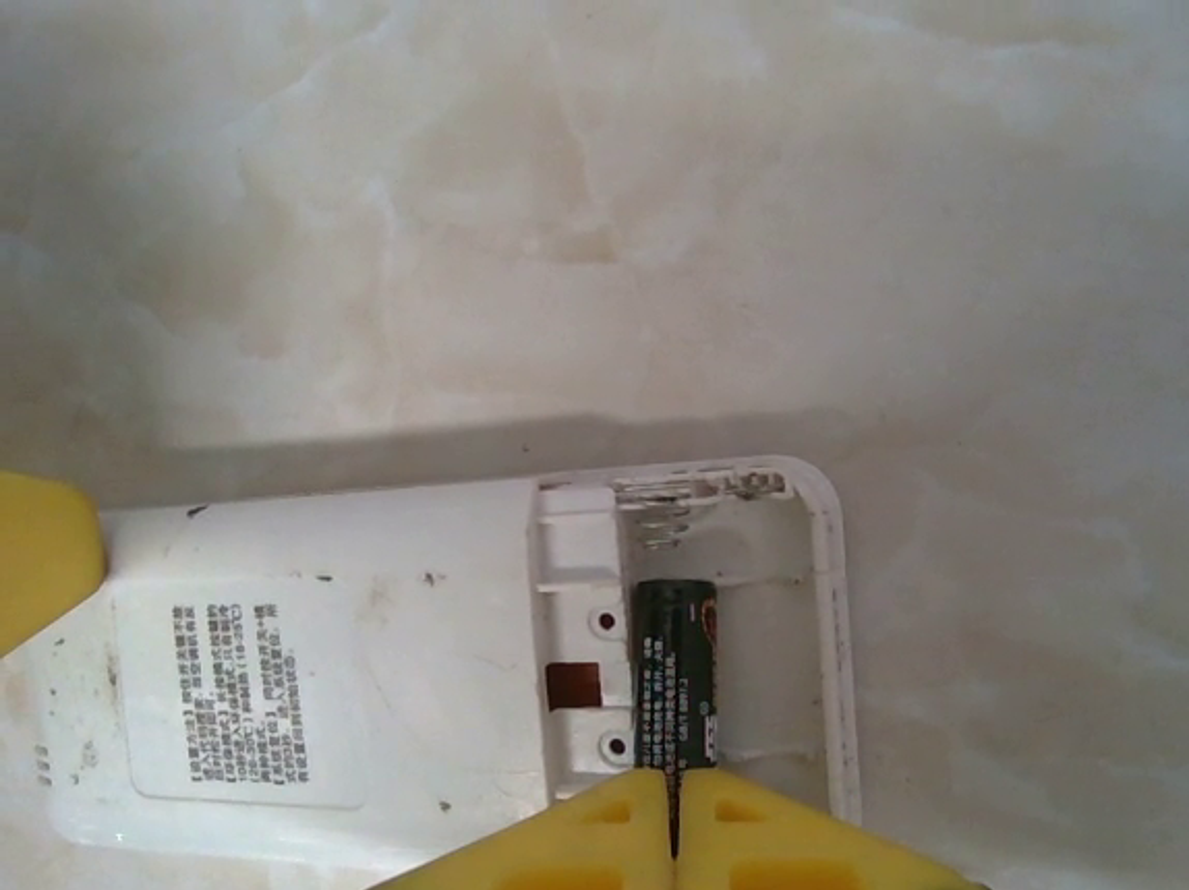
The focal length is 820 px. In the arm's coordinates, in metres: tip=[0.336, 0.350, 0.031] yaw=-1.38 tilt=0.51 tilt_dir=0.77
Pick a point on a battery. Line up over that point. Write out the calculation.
Battery: pixel (676, 667)
Where the gripper would land: (717, 748)
Gap right in the picture: about -0.001 m
Gap up in the picture: about 0.015 m
Picture right, in the arm's axes = (cos(yaw), sin(yaw)) = (cos(-1.38), sin(-1.38)) = (0.190, -0.982)
Picture up, in the arm's axes = (-sin(yaw), cos(yaw)) = (0.982, 0.190)
Move = gap right * picture right + gap up * picture up = -0.001 * (0.190, -0.982) + 0.015 * (0.982, 0.190) = (0.015, 0.004) m
New position = tip + move = (0.336, 0.350) + (0.015, 0.004) = (0.351, 0.354) m
Distance to move = sqrt(0.015^2 + 0.004^2) = 0.016 m
Lined up before moving (within 0.02 m)? 0.016 < 0.02, so yes
